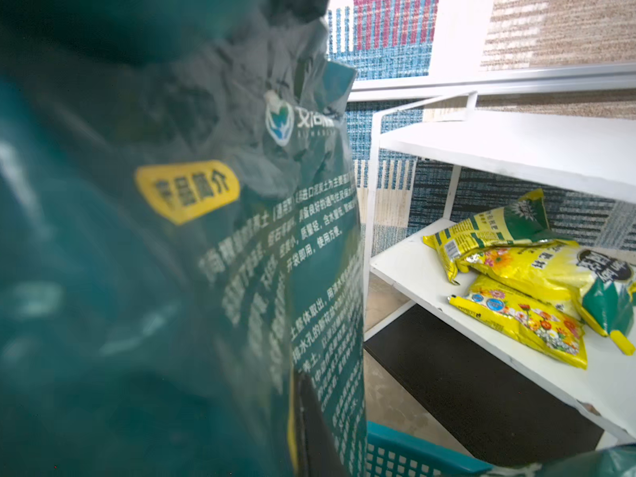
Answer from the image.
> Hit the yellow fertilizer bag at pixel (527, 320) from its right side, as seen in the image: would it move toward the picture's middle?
Yes.
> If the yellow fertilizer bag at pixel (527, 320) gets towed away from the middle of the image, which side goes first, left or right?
Right.
